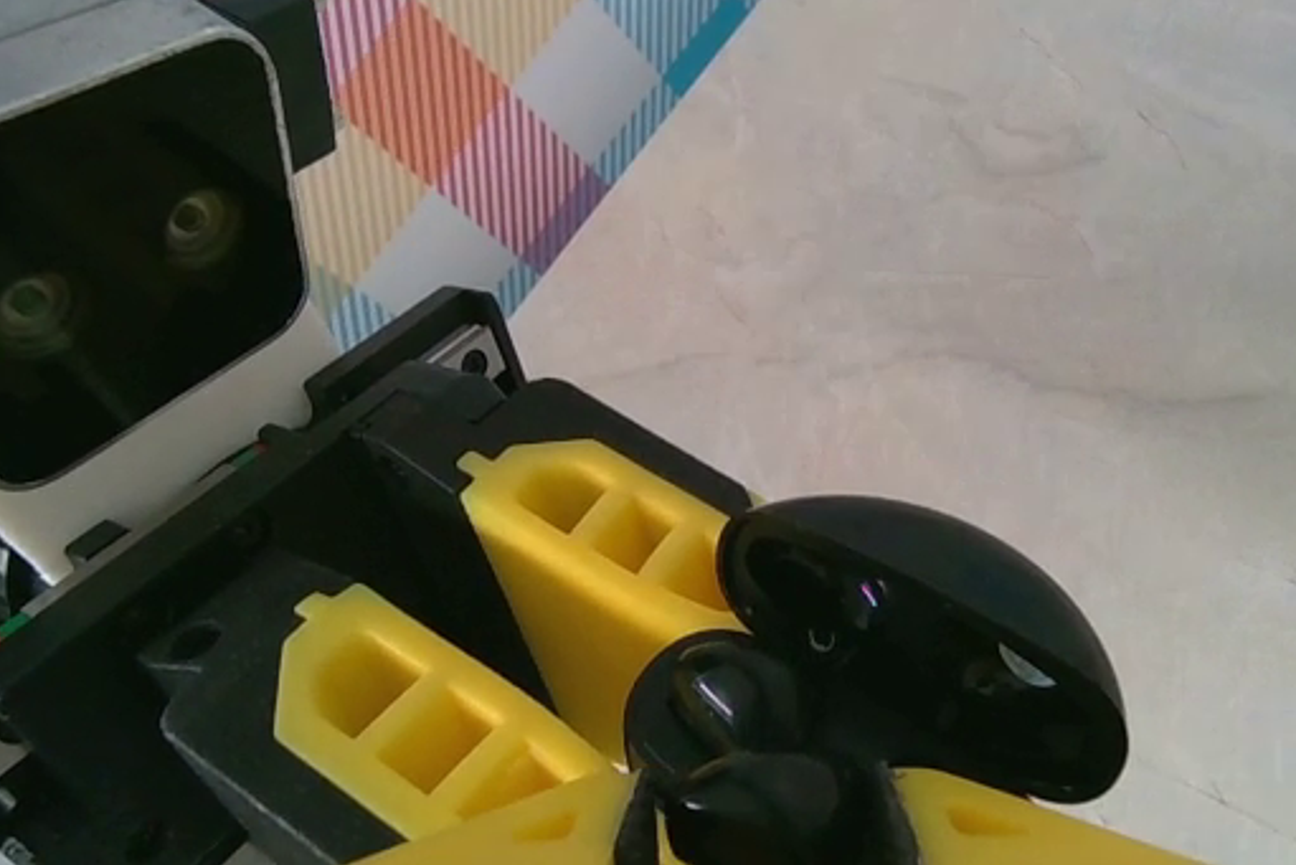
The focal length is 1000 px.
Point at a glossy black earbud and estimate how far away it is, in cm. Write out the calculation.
Pixel: (764, 823)
Endpoints: (687, 779), (857, 864)
Apparent span = sqrt((857 - 687)^2 + (864 - 779)^2) = 190 px
Physical span: about 1.7 cm
Distance from the camera = focal length * physical span / apparent span = 1000 * 1.7 / 190 = 8.9 cm
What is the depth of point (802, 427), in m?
0.506
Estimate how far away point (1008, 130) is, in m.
0.518
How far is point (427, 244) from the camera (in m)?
0.705
